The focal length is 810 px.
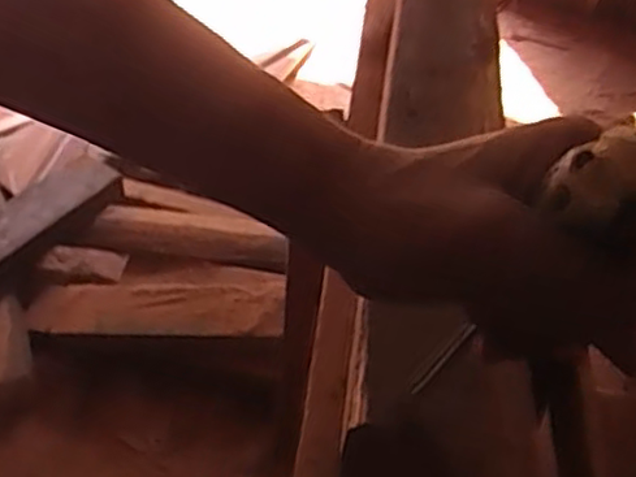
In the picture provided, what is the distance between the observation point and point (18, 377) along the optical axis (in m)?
1.356

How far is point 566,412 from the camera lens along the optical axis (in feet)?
2.239

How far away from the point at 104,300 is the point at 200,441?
293mm

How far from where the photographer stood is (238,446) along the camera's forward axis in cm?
129.5

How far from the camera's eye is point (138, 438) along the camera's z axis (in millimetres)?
1327

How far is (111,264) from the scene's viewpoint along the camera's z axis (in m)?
1.607

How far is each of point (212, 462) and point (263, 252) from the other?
384 millimetres

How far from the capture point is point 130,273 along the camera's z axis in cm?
149.3

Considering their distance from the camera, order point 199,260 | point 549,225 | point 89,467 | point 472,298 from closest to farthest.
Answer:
point 549,225 → point 472,298 → point 89,467 → point 199,260

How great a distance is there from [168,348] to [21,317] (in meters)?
0.285

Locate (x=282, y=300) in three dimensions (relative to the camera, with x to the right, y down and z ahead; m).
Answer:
(-0.058, 0.104, 1.342)

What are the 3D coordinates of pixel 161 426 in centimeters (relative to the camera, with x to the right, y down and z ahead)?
(-25.7, 31.1, 132.8)

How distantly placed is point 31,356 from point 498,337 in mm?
1237

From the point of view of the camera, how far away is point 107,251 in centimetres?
160.5

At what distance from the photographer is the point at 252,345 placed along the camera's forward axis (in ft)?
4.307

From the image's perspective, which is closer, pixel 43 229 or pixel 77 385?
pixel 77 385

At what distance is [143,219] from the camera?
156.9cm

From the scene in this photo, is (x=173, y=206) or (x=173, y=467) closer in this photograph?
(x=173, y=467)

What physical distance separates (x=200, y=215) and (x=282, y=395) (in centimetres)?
42.7

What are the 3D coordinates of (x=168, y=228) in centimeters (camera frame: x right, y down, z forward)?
(-28.1, -1.9, 153.5)

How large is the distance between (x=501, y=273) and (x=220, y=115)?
11.5 cm

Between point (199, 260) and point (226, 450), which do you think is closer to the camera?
point (226, 450)

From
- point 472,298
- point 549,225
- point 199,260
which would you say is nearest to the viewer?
point 549,225
